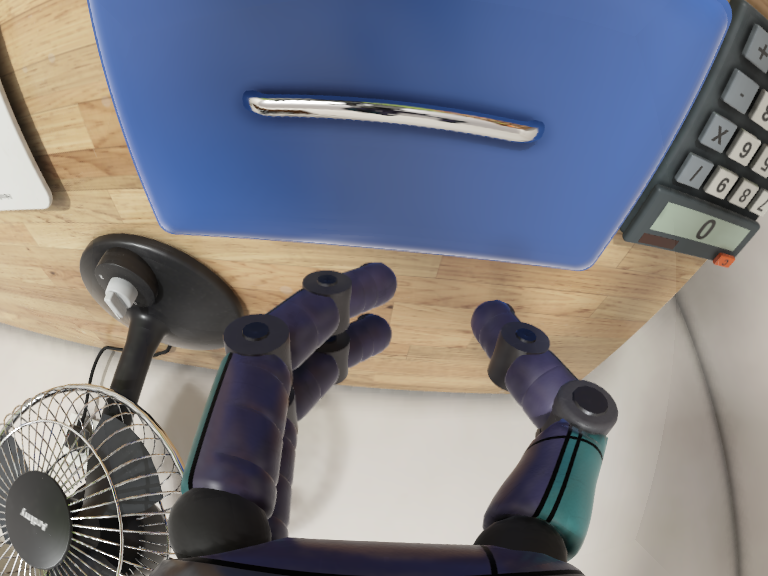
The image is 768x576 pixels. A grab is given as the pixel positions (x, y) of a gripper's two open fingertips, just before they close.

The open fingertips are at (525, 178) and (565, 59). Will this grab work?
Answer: No

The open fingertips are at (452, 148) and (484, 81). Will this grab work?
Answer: Yes

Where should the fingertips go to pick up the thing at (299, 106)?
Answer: [[390, 143], [400, 67]]

